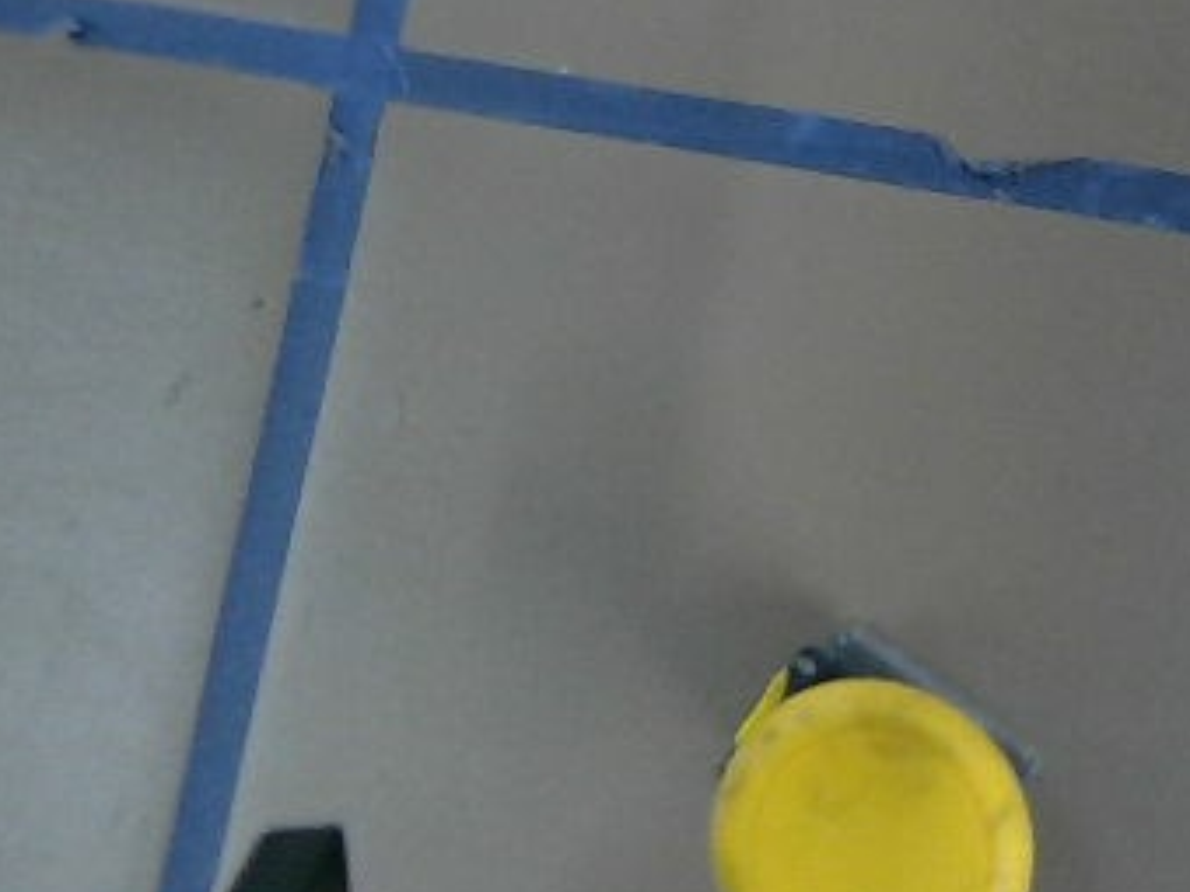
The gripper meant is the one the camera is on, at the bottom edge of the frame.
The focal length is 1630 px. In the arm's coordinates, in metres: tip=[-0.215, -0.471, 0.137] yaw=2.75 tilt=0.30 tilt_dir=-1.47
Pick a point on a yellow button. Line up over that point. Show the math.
Yellow button: at (873, 844)
Going straight down, the gripper lands at: (867, 767)
Gap right in the image ~ 0.000 m
Gap up in the image ~ -0.010 m
Image right, in the arm's axes = (cos(yaw), sin(yaw)) = (cos(2.75), sin(2.75)) = (-0.924, 0.382)
Image up, in the arm's axes = (-sin(yaw), cos(yaw)) = (-0.382, -0.924)
Move = gap right * image right + gap up * image up = 0.000 * (-0.924, 0.382) + (-0.010) * (-0.382, -0.924) = (0.004, 0.009) m
Target = tip + move = (-0.215, -0.471) + (0.004, 0.009) = (-0.211, -0.462) m
Length of the move = sqrt(0.004**2 + 0.009**2) = 0.010 m
Already lined up (within 0.02 m)? 0.010 < 0.02, so yes
